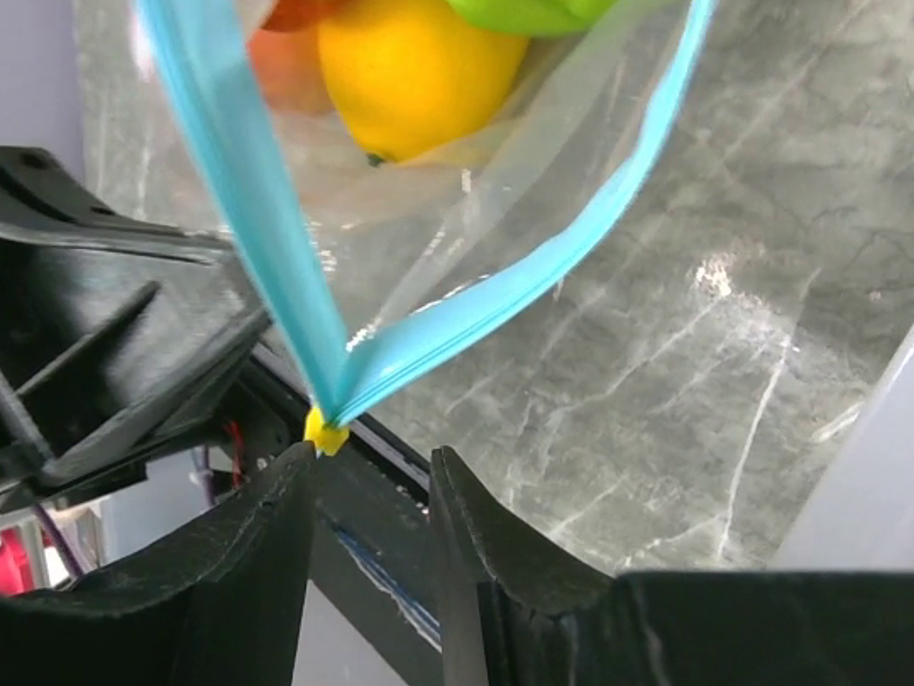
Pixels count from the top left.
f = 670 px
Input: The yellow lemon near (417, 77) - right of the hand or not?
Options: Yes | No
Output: Yes
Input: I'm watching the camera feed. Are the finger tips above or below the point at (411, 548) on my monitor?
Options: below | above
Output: above
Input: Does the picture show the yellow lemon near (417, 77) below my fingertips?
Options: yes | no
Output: no
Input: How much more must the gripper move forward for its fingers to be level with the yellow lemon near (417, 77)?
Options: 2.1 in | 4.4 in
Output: 4.4 in
